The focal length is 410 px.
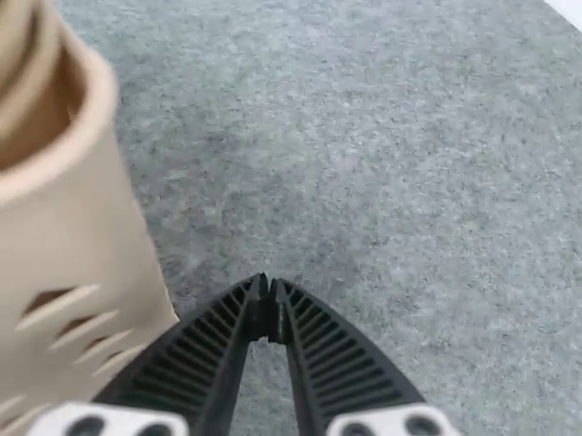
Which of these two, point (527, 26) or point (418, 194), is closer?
point (418, 194)

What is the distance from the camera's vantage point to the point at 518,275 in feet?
0.74

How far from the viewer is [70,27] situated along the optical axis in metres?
0.30

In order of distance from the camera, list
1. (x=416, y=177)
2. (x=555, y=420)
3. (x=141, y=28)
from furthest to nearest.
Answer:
(x=141, y=28) → (x=416, y=177) → (x=555, y=420)

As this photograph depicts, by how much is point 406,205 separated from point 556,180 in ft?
0.35

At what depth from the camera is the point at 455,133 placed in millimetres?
279

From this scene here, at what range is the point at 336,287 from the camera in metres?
0.21

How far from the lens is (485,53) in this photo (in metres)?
0.33

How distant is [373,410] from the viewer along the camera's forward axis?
7.9cm

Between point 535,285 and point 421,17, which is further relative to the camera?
point 421,17

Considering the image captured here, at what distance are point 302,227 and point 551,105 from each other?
220 millimetres

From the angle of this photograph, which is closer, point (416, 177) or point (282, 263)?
point (282, 263)

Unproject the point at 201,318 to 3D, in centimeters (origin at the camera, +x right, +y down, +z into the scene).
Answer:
(-2.5, 2.5, 10.5)

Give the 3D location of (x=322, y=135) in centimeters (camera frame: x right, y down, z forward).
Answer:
(1.5, -5.4, 26.5)

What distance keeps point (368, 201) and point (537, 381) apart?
0.12 m

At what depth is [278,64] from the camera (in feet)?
0.97

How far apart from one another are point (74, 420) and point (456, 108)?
11.44 inches

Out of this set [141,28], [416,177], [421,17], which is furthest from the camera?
[421,17]

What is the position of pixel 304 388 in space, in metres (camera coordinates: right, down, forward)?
(0.001, 0.036, 0.088)

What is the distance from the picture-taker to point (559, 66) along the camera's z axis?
333 millimetres

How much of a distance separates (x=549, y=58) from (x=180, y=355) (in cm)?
37.5

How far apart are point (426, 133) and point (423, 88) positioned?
0.147 ft

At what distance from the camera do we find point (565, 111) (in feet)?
1.00
